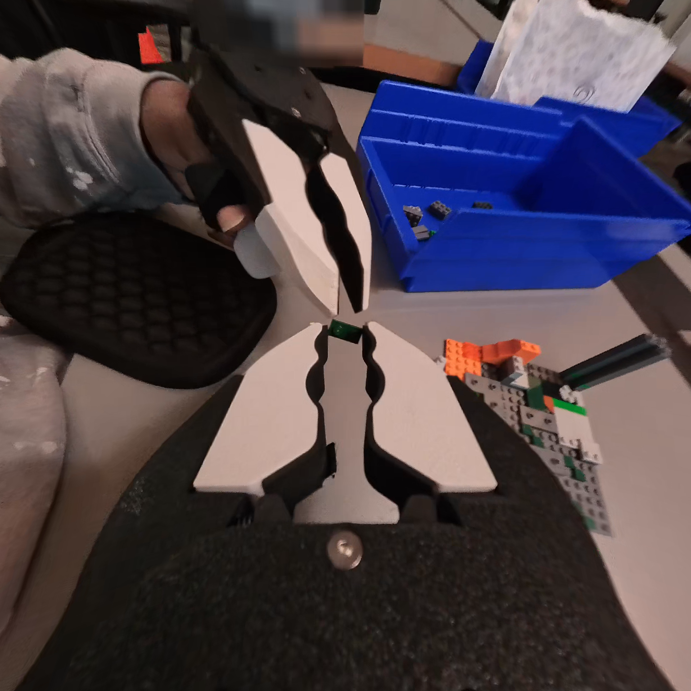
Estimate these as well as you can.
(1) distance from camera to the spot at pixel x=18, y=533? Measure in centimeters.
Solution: I'd say 13.5 cm.
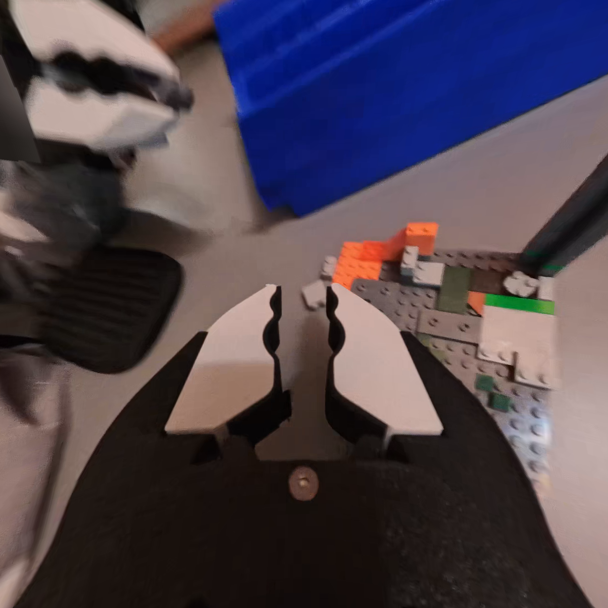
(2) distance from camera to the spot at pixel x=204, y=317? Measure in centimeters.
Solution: I'd say 22.6 cm.
